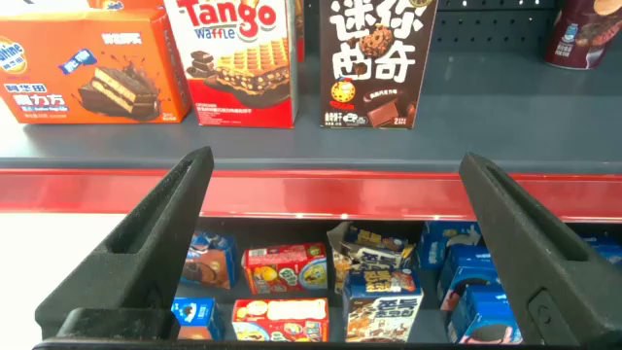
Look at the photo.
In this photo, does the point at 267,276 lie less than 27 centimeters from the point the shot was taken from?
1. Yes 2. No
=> 2
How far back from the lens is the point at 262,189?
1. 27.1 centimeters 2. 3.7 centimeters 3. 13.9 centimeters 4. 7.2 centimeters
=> 1
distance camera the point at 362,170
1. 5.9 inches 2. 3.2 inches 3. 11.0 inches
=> 3
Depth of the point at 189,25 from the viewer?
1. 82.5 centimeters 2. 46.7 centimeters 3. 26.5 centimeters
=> 3
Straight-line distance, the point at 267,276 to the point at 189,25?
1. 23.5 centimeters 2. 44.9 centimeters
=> 2
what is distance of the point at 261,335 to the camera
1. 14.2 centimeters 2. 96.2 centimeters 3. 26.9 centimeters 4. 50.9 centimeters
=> 4
